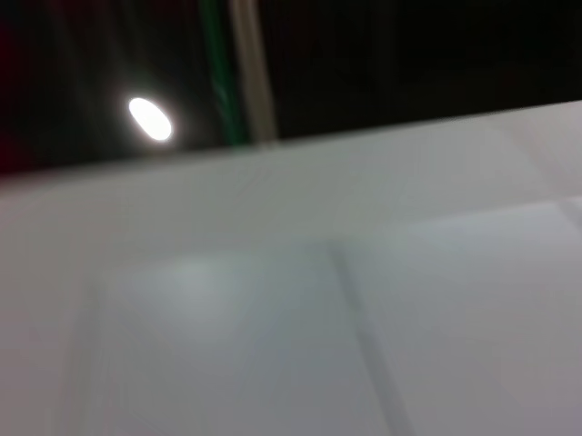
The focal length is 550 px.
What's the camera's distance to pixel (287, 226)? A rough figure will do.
approx. 0.84 m

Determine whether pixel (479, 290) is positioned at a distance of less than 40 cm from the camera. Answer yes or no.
no

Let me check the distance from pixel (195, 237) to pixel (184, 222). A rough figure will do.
approx. 0.05 m

